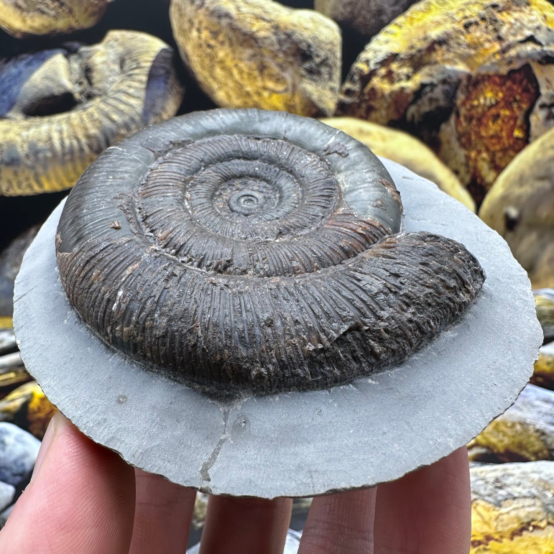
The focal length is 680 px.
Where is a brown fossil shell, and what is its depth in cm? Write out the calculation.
Position in the image: (256, 256)
Endpoints: (60, 222), (475, 292)
Size in the image = sqrt((475 - 60)^2 + (292 - 222)^2) = 421 px
Physical size ≈ 7.6 cm
Depth = focal length * physical size / size in the image = 680 * 7.6 / 421 = 12.3 cm
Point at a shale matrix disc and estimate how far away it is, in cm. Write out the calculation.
Position in the image: (270, 307)
Endpoints: (22, 272), (538, 346)
Size in the image = sqrt((538 - 22)^2 + (346 - 272)^2) = 521 px
Physical size ≈ 9.2 cm
Depth = focal length * physical size / size in the image = 680 * 9.2 / 521 = 12.0 cm
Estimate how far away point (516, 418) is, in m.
0.155
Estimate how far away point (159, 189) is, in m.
0.131
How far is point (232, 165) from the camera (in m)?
0.138
